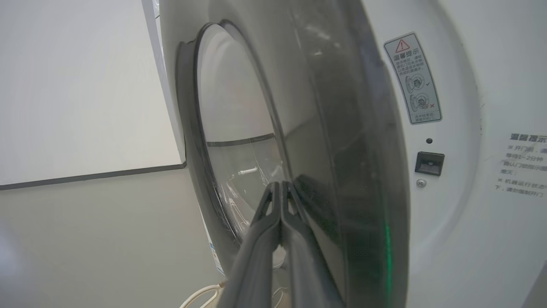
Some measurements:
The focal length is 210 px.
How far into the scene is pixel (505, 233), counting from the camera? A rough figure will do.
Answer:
Roughly 0.15 meters
